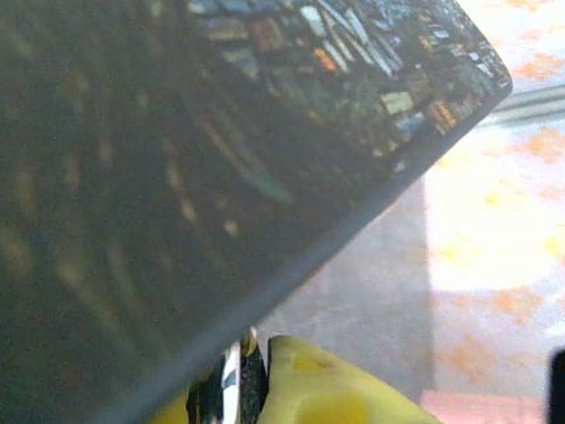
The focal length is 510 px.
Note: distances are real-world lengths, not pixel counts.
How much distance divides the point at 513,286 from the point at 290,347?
684mm

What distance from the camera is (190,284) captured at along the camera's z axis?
0.186 ft

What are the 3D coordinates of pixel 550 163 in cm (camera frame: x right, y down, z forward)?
(36.1, -6.7, 73.0)

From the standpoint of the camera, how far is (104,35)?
0.06 m

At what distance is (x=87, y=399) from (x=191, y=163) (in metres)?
0.03

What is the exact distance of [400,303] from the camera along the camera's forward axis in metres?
0.55

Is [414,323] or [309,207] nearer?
[309,207]

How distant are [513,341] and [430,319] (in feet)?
0.36

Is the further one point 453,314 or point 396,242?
point 453,314

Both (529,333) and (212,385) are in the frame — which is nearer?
(212,385)

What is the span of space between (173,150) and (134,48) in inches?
0.56

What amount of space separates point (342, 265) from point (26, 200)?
363 millimetres

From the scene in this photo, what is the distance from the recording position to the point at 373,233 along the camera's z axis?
1.593 ft

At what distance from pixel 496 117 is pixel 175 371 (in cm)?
79.1

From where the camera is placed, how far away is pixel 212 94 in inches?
2.57

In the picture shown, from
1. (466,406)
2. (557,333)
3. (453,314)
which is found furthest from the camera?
(453,314)

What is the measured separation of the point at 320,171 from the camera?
0.07 meters

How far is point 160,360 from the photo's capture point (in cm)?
5.3

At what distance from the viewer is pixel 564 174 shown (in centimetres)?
71.7

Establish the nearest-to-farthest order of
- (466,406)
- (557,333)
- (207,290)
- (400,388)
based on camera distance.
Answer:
(207,290) < (400,388) < (466,406) < (557,333)

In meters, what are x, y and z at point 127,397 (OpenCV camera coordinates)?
(-0.016, 0.019, 0.051)

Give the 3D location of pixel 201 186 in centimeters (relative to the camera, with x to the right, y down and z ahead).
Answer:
(-1.0, -0.3, 6.1)

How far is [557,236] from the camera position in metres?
0.70
